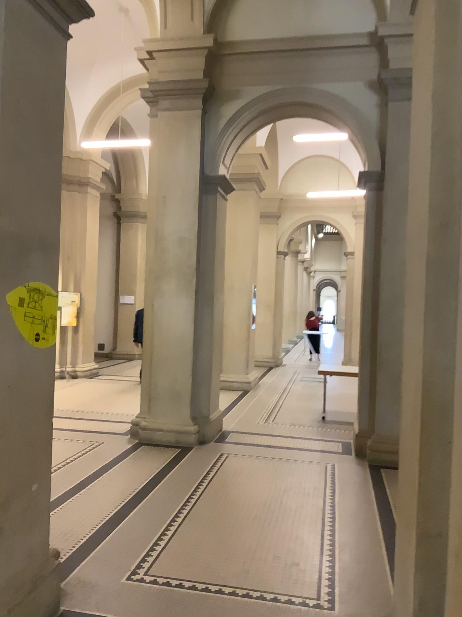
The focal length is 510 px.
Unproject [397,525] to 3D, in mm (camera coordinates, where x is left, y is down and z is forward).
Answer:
(-694, 928, 2133)

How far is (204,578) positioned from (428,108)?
280cm

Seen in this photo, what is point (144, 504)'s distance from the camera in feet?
13.7

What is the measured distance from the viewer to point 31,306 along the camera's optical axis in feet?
7.84

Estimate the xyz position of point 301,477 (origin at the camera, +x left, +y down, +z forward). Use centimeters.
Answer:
(-68, 168, 493)

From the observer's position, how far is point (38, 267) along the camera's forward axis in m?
2.44

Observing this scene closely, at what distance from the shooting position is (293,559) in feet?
11.0

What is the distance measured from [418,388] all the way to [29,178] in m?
1.91

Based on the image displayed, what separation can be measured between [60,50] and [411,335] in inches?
85.6

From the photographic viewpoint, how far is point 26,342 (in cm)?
239

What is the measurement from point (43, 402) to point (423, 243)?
1908 mm

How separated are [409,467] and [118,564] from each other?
2152mm

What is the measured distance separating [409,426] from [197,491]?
117 inches

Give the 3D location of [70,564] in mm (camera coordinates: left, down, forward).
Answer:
(998, 1630, 3197)

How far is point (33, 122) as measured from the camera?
2.41m

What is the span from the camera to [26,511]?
246 cm

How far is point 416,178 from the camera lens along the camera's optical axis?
1.88 meters

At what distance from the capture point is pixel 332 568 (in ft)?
10.7
